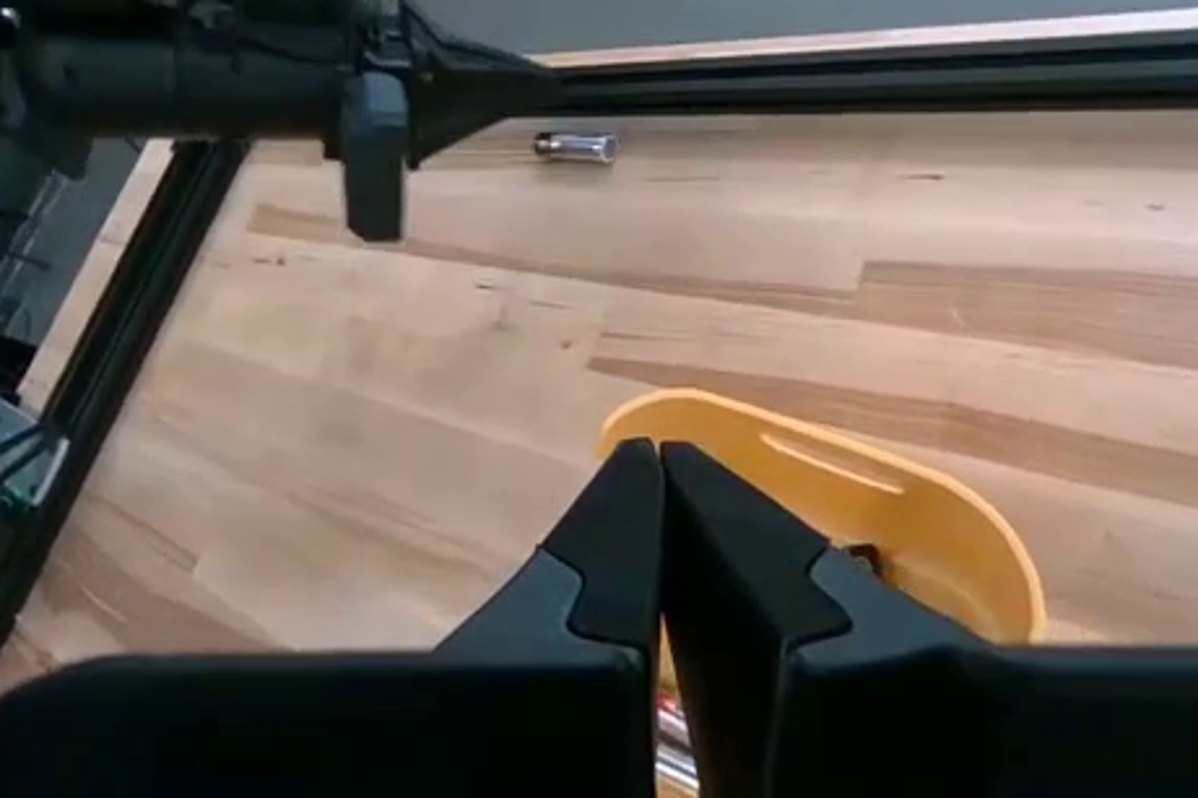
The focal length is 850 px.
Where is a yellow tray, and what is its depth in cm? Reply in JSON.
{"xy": [864, 495], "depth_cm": 26.3}
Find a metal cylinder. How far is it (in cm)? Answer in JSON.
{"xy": [557, 146], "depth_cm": 47.2}
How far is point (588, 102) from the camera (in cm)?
46.6
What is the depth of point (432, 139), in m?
0.371
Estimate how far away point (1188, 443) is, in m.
0.261
